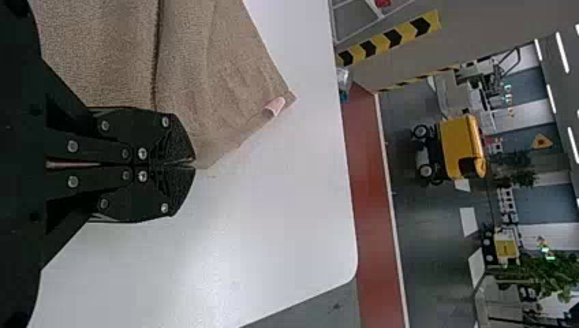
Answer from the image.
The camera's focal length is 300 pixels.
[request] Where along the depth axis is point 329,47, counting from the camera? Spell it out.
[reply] fifty-two centimetres
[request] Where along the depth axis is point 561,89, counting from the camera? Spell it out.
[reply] nine hundred two centimetres
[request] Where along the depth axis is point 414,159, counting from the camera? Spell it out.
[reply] three hundred eighty-nine centimetres
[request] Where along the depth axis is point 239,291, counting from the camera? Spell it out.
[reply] twenty-seven centimetres
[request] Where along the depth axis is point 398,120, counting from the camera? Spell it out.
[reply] three hundred sixty-two centimetres
